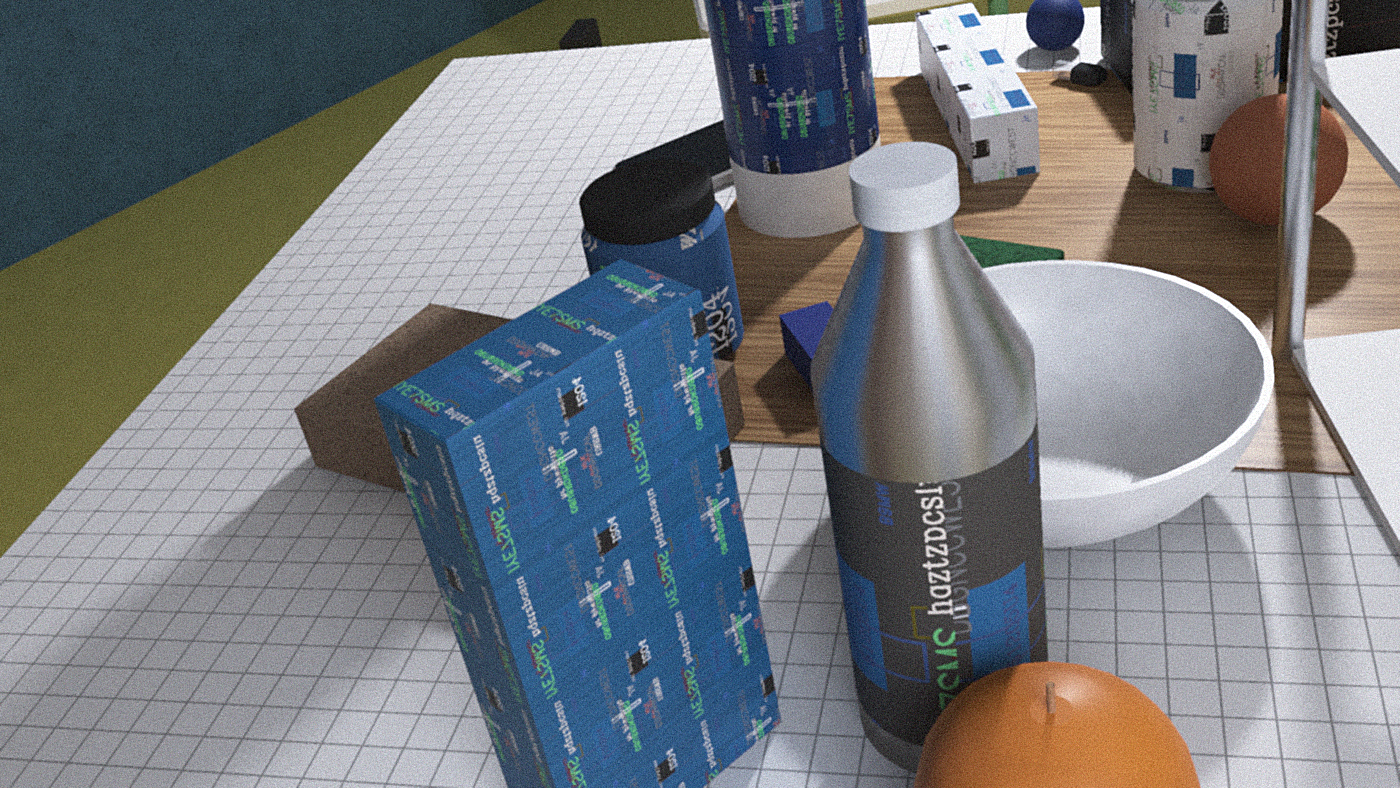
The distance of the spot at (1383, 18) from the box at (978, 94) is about 255 millimetres.
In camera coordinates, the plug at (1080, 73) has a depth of 941 millimetres.
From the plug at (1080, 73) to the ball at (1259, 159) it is 237 millimetres.
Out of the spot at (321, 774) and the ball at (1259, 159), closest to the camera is the spot at (321, 774).
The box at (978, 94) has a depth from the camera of 861 millimetres.
